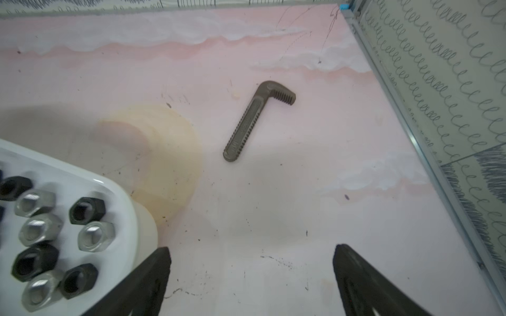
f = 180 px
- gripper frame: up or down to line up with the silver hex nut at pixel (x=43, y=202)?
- Down
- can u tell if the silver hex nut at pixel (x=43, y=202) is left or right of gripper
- Left
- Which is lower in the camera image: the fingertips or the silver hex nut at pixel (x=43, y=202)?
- The fingertips
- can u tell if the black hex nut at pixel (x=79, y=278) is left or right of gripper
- Left
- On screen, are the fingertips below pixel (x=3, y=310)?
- No
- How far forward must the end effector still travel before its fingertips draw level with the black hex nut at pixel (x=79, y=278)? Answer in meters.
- 0.029 m
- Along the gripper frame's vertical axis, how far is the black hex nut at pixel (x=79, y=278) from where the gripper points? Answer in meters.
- 0.069 m down
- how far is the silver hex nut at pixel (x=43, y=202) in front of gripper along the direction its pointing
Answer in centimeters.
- 7.1 cm
